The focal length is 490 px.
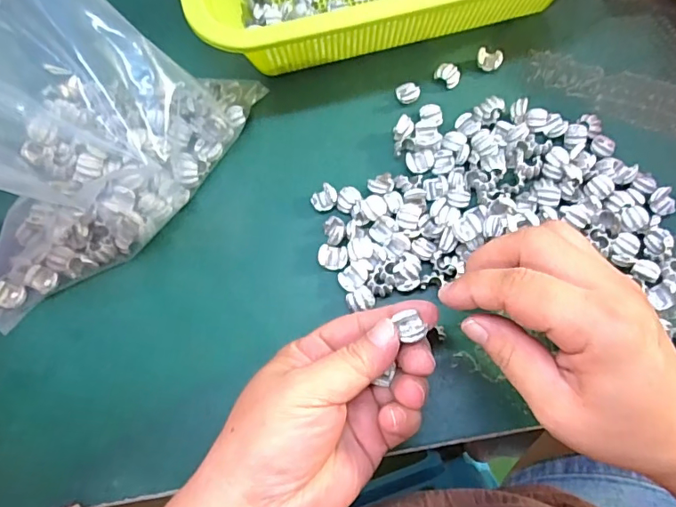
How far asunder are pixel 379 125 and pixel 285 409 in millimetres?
203

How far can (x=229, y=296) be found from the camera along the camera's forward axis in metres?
0.309

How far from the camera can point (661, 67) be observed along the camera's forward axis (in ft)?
1.074

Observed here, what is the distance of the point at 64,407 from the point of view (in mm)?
293

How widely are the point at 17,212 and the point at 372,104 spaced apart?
229 mm

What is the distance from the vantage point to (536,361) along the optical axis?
0.661ft

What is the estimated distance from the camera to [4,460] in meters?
0.286

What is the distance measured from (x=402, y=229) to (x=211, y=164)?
0.132 metres

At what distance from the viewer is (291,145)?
1.108ft

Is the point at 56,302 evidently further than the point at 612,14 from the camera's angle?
No

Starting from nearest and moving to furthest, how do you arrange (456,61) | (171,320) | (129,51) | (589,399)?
1. (589,399)
2. (129,51)
3. (171,320)
4. (456,61)

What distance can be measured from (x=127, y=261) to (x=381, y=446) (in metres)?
0.190

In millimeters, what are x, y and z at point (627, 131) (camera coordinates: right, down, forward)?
(193, -82, 314)

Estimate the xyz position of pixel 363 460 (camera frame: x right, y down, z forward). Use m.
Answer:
(0.012, 0.097, 0.232)

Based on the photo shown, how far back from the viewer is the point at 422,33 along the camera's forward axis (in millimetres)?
342

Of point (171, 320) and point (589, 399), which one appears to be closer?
point (589, 399)

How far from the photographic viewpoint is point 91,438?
0.941 ft

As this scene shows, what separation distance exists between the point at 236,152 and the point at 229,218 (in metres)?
0.048

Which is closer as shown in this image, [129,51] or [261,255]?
[129,51]

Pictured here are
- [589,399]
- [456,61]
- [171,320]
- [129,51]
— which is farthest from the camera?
[456,61]

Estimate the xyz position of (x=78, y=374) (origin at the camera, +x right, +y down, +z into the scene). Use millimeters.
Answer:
(-149, 70, 299)

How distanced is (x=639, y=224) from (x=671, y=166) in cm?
5.5

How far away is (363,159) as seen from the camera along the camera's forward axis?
32.7 centimetres
